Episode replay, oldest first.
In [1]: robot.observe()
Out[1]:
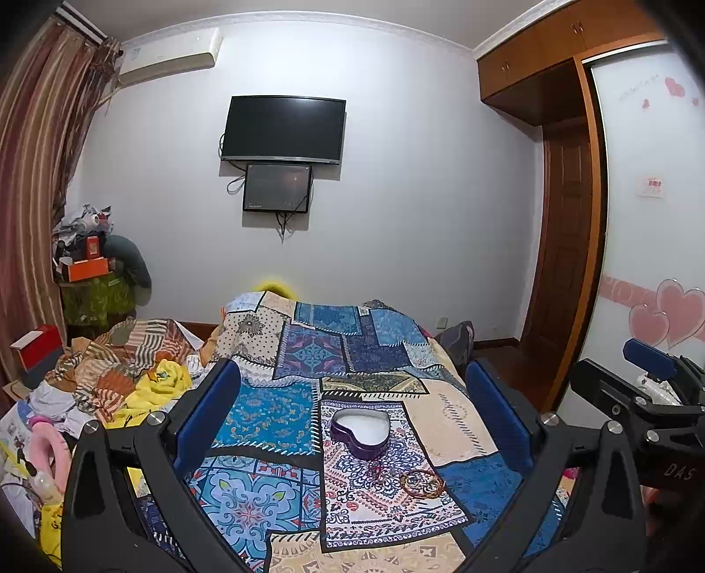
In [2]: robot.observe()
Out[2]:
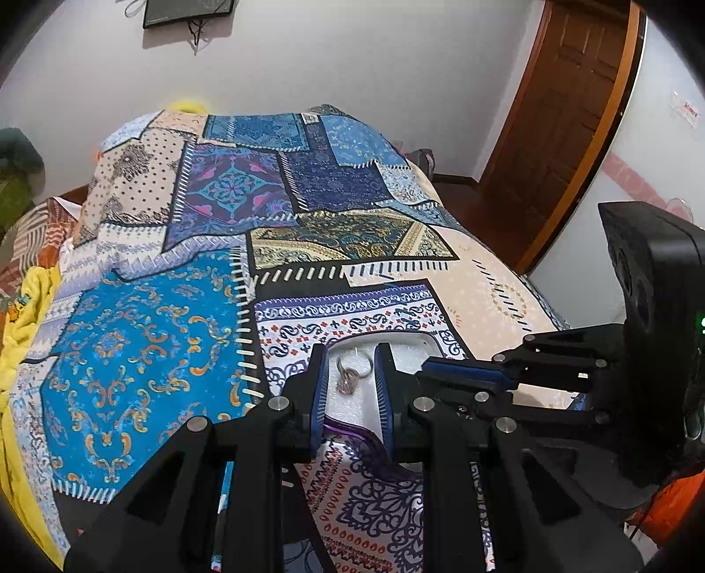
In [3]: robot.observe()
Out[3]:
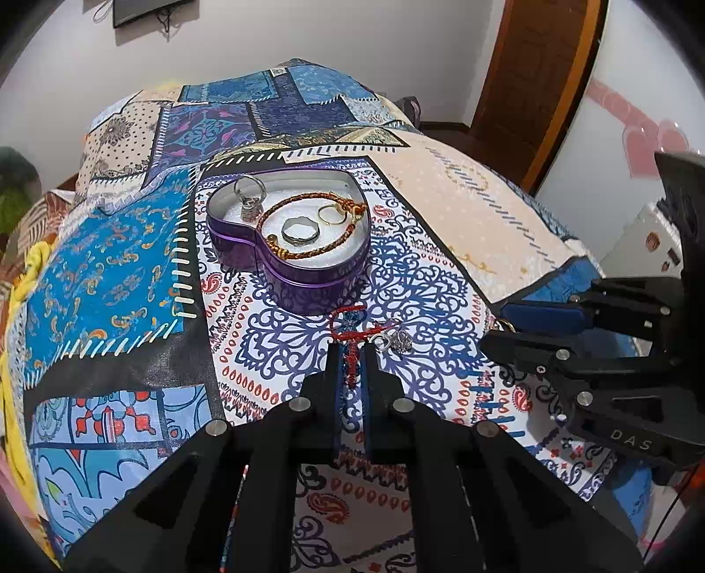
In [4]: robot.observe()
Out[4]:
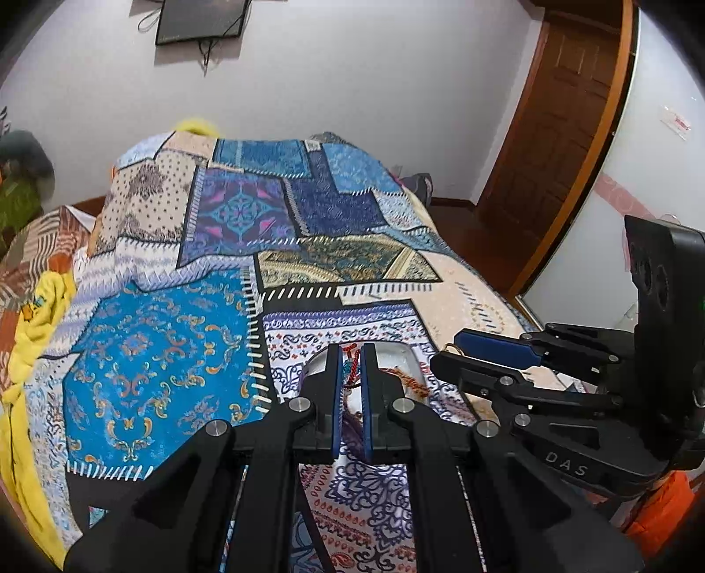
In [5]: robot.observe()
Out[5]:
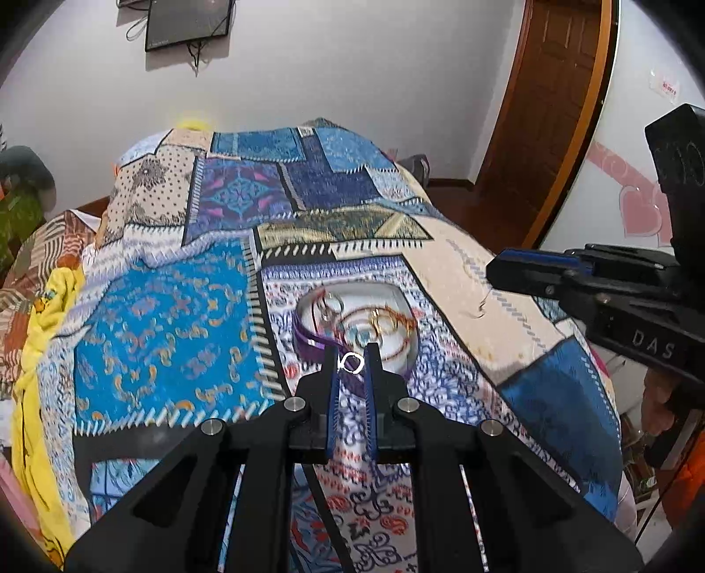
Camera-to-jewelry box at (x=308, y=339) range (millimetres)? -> 187 millimeters
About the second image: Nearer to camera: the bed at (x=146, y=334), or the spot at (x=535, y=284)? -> the bed at (x=146, y=334)
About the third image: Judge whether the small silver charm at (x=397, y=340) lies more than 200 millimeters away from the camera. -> no
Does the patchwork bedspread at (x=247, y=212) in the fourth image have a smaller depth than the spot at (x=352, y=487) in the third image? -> no
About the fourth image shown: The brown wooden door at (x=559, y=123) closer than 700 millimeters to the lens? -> no
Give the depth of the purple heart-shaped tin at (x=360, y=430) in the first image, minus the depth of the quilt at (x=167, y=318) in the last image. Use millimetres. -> 183 millimeters
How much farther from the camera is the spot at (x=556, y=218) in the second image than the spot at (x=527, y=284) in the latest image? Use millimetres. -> 785 millimeters
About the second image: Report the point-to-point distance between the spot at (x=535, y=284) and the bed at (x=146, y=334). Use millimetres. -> 1404 millimeters
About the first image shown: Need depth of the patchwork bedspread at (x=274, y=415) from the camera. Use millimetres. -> 439 millimeters
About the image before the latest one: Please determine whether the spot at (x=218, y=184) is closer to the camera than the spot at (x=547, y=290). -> yes
